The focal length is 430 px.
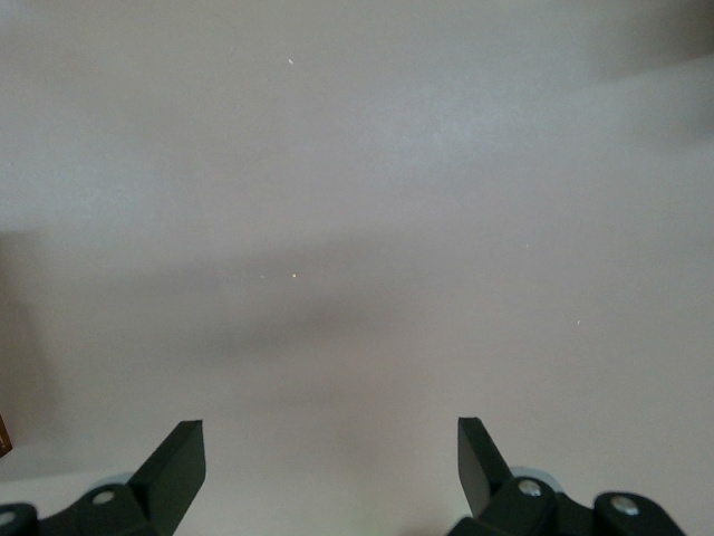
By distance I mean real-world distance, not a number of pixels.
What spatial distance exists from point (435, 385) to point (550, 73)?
0.434 m

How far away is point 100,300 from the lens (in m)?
0.628

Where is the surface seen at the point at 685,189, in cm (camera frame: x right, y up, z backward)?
(40.9, 10.1, -53.6)

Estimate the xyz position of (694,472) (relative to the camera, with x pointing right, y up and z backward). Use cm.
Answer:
(48.1, -29.2, -61.6)

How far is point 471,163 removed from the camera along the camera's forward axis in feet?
1.801

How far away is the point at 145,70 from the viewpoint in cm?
55.4

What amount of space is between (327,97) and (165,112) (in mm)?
215

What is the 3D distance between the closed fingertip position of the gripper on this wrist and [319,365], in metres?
0.469

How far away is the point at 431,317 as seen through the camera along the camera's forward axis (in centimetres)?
59.6

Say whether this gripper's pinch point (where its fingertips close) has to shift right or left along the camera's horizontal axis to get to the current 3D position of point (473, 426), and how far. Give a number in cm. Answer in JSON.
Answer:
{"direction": "right", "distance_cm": 4.7}

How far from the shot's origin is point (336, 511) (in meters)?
0.675

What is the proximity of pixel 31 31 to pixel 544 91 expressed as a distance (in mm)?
657

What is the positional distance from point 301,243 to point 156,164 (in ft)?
0.730

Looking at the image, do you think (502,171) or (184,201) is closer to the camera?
(502,171)

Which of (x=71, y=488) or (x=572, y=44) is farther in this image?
(x=71, y=488)

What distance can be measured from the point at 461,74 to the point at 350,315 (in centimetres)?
34.2

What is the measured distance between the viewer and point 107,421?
0.672 metres

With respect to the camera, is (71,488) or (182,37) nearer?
(182,37)

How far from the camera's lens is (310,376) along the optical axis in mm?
629

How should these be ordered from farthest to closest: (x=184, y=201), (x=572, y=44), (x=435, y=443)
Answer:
(x=435, y=443), (x=184, y=201), (x=572, y=44)

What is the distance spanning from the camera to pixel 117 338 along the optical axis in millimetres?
639

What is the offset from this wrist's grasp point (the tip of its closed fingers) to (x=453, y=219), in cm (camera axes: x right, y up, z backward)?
(13.4, 12.6, -40.2)

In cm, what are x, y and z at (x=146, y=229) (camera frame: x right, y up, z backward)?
(-29.7, 5.6, -60.0)

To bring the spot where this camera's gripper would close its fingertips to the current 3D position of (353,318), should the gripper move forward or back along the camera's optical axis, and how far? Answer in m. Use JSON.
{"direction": "forward", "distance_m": 0.441}

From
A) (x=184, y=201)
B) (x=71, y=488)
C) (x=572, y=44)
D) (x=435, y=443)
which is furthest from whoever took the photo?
(x=71, y=488)

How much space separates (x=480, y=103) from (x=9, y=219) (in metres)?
0.669

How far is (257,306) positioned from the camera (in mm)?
612
